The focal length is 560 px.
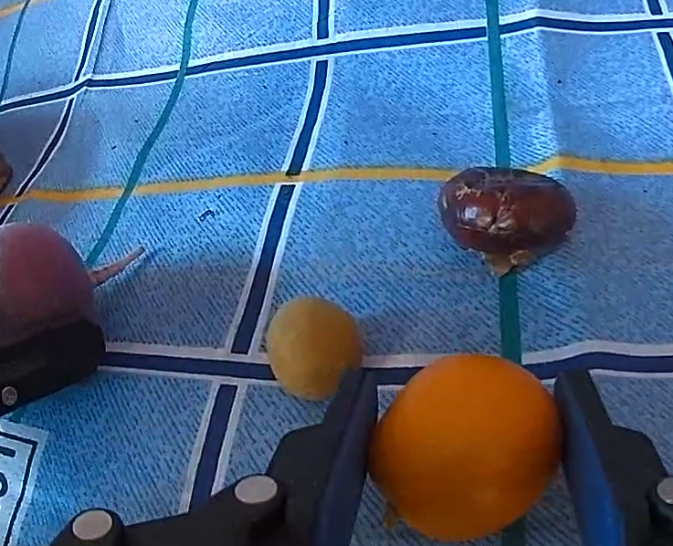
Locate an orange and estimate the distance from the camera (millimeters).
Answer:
(467, 446), 90 millimeters

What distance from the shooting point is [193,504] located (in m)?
0.134

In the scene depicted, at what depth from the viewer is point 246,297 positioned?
17.7 cm

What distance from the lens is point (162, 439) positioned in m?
0.148

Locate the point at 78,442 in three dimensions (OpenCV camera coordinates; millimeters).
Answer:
(-80, 51, 152)

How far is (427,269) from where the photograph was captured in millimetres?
168

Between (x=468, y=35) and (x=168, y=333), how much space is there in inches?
6.64

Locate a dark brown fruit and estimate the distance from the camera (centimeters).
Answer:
[508,209], 14.5 centimeters

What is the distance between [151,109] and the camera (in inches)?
10.14

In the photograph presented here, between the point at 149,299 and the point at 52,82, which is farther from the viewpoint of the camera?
the point at 52,82

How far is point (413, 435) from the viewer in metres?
0.095

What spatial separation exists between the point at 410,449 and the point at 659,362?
81mm

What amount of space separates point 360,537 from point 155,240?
132 mm

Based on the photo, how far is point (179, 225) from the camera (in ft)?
0.675

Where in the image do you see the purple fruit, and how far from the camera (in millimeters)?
(26,278), 143 millimeters

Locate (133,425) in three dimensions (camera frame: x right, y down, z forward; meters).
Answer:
(-0.061, 0.044, 0.153)

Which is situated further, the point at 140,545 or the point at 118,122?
the point at 118,122

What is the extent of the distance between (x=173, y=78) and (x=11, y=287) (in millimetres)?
160

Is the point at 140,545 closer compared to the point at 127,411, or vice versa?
the point at 140,545

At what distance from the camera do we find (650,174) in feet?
0.559

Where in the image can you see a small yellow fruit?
(314, 346)
